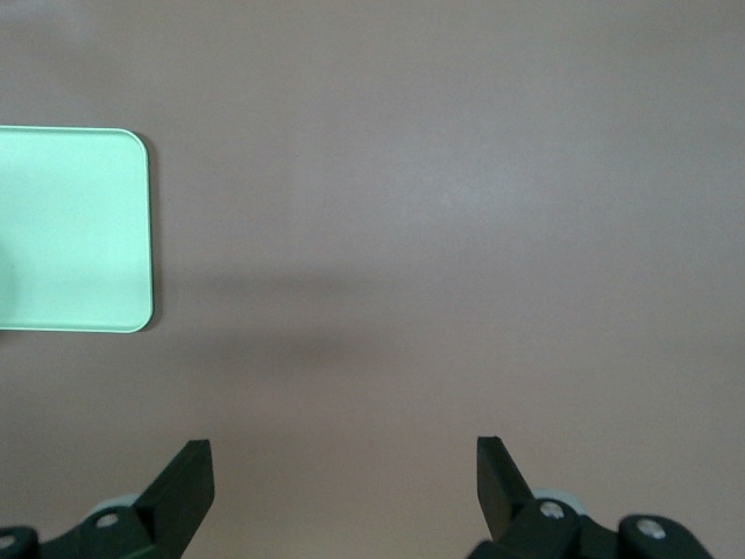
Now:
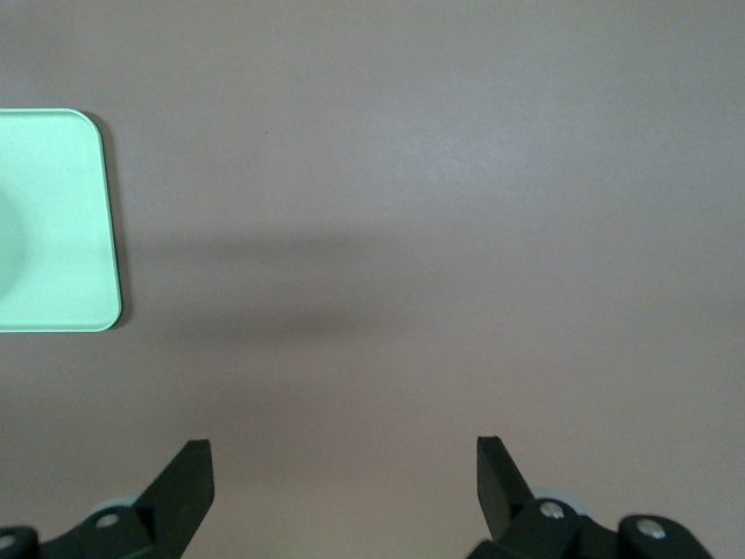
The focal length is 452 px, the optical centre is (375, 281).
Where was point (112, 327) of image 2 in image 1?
[141, 330]
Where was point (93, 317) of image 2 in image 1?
[126, 319]
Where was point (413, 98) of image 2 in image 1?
[430, 131]
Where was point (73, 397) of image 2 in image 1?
[100, 396]
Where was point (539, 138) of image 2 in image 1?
[543, 169]
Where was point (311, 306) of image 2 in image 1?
[329, 316]
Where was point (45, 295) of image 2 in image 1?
[84, 297]
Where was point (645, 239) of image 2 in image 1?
[639, 264]
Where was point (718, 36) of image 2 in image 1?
[701, 87]
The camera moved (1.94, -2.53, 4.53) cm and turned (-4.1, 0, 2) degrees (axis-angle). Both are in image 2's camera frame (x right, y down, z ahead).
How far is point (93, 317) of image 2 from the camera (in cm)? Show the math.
Match in image 1: (126, 319)
Lens distortion: small
Corrected for the turn = (126, 319) rotated by (4.1, 0, -2) degrees = (128, 295)
Shift in x = 128 - 93 = 35 px
Pixels from centre = 128 - 375 = -247 px
Depth = (focal length · move right - pixels from centre · move ahead) / shift = (452 · 1.94 - (-247) · 4.53) / 35 = (876.88 - (-1118.91)) / 35 = 1995.79 / 35 = 57.0 cm
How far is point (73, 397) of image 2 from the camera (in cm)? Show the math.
Match in image 1: (100, 396)
Lens distortion: small
Corrected for the turn = (100, 396) rotated by (4.1, 0, -2) degrees = (108, 371)
Shift in x = 108 - 73 = 35 px
Pixels from centre = 108 - 375 = -267 px
Depth = (focal length · move right - pixels from centre · move ahead) / shift = (452 · 1.94 - (-267) · 4.53) / 35 = (876.88 - (-1209.51)) / 35 = 2086.39 / 35 = 59.6 cm
